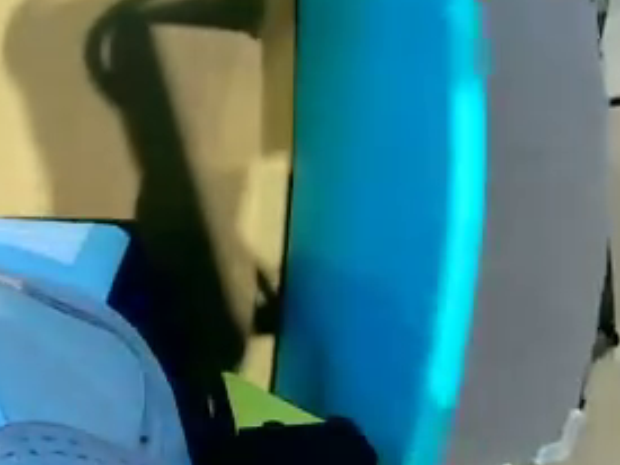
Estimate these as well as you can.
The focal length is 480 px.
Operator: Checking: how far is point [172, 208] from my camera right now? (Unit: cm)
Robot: The camera is 21.3 centimetres from point [172, 208].
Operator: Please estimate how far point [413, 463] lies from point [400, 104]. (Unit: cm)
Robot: Looks like 8.9 centimetres.
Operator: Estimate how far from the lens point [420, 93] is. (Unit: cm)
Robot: 11.1 centimetres, roughly.
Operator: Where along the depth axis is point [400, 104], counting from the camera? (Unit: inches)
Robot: 4.8 inches or so.
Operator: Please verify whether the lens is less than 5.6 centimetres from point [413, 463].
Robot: no
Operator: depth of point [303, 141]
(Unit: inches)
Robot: About 8.3 inches from the camera.
